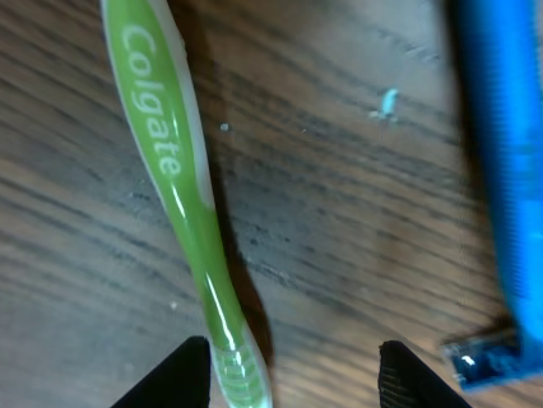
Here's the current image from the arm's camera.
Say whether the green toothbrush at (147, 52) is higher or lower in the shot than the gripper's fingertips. The green toothbrush at (147, 52) is higher in the shot.
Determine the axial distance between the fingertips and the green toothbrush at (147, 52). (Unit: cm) Looking down the gripper's axis, the fingertips are behind the green toothbrush at (147, 52) by 0.7cm.
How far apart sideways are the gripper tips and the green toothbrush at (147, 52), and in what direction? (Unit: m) The left/right displacement of the green toothbrush at (147, 52) relative to the tool tip is 0.026m to the left.
